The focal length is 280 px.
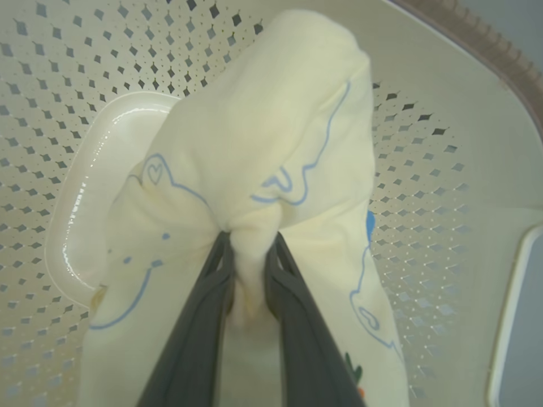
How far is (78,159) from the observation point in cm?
19.5

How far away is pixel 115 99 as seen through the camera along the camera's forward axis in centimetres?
20.0

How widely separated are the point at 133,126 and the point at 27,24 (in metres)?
0.086

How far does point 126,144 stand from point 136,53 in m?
0.065

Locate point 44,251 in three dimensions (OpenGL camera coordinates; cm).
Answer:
(-16.1, -3.4, -18.2)

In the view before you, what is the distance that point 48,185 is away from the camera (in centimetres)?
18.3

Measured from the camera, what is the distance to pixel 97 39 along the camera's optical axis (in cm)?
16.1

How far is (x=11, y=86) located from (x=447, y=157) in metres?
0.251

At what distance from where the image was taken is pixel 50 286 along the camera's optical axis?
0.175 meters

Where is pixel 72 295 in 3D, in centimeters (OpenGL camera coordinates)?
(-14.0, -6.5, -18.3)

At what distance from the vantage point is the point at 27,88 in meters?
0.151

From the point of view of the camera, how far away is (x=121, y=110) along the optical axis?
20.4cm

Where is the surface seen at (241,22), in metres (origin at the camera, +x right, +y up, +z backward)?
(-0.017, 0.098, -0.146)

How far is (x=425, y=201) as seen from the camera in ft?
0.578

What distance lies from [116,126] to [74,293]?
12.6 centimetres

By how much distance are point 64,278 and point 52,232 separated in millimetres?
35

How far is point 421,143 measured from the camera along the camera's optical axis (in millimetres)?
164
